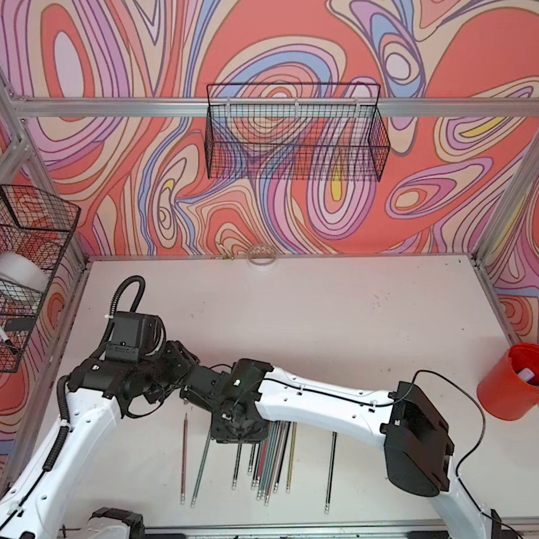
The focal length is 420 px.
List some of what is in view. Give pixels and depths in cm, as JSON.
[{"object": "white tape roll", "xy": [19, 268], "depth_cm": 75.2}, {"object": "red plastic cup", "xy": [511, 388], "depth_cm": 82.3}, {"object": "black pencil", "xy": [333, 451], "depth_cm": 87.1}]
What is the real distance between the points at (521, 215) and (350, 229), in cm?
43.2
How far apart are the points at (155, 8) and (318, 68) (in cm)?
34.0
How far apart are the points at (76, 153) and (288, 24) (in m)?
0.565
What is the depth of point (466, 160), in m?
1.030
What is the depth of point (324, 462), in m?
0.860
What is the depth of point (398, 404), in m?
0.513
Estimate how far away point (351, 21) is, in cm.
81.8
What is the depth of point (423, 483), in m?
0.496
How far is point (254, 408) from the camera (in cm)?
57.7
